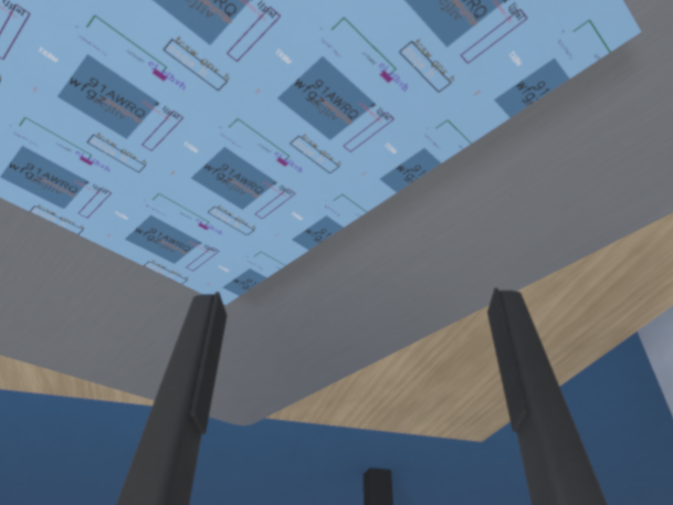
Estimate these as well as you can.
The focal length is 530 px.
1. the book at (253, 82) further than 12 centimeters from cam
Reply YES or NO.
YES
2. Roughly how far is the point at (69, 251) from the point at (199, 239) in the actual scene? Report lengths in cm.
I get 7.7 centimeters.
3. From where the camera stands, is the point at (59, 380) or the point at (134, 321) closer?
Going with the point at (134, 321).
